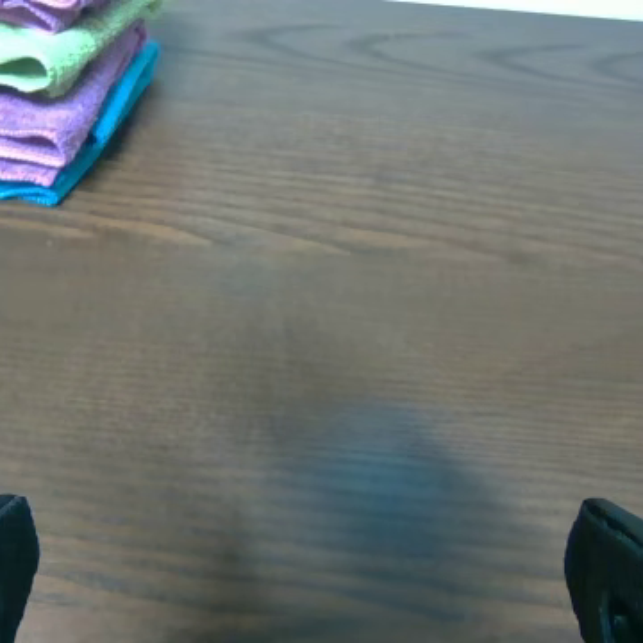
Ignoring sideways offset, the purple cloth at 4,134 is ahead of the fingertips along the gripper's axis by 24.1 centimeters.
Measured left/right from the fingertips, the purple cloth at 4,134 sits 15.3 centimeters left.
